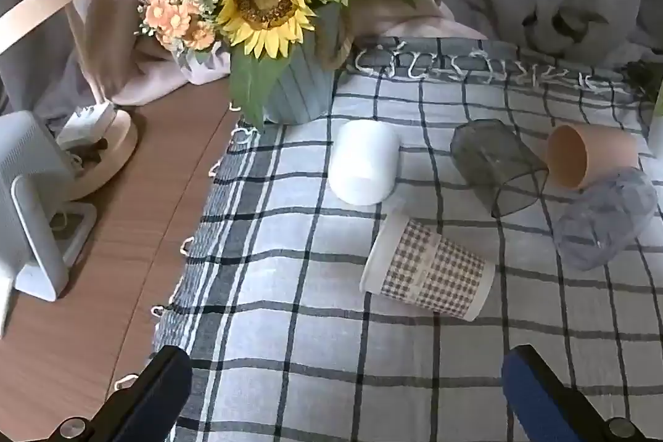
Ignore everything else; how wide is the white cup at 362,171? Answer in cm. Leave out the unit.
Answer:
6.5
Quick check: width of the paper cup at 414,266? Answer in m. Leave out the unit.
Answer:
0.055
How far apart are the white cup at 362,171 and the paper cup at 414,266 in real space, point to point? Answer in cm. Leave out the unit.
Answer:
11.1
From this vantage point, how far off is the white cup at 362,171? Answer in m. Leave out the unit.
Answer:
0.339
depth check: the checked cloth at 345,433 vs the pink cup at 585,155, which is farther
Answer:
pink cup
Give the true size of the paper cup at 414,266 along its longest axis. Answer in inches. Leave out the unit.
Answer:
3.7
